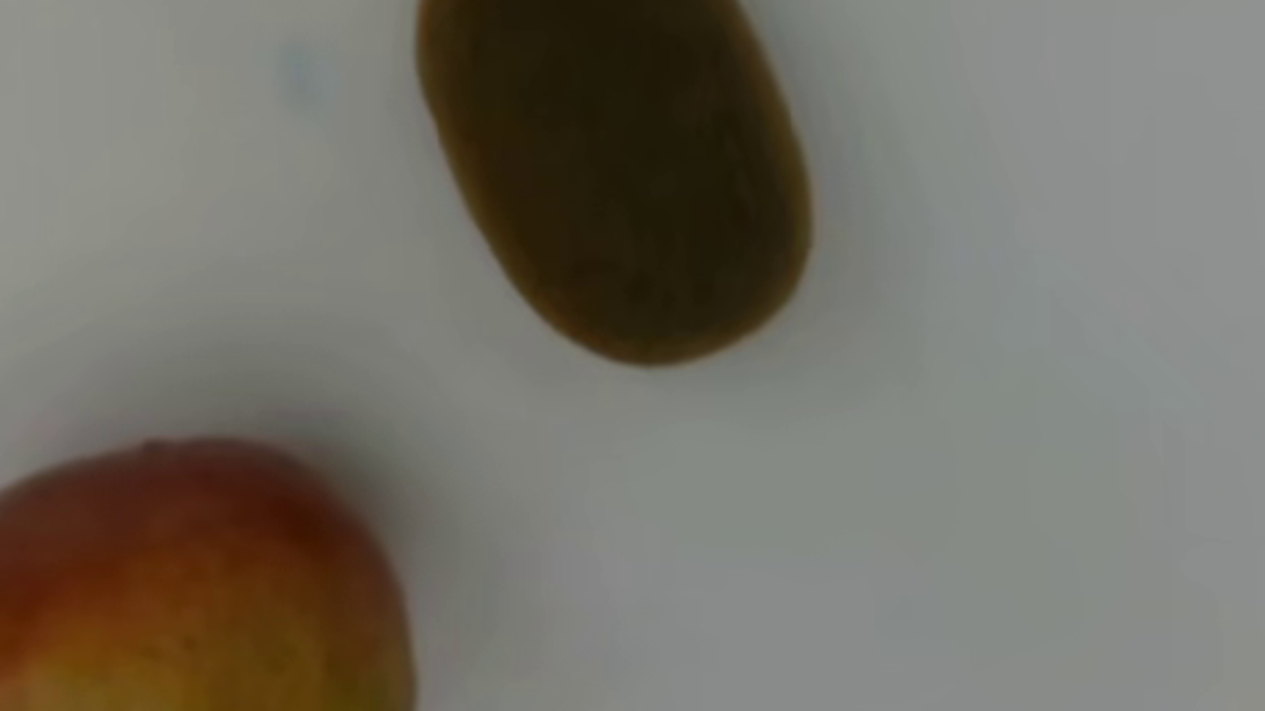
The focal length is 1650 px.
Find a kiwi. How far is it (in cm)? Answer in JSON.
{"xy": [613, 117], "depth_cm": 26.0}
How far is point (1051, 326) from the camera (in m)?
0.326
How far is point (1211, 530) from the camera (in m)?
0.341
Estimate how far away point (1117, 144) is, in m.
0.325
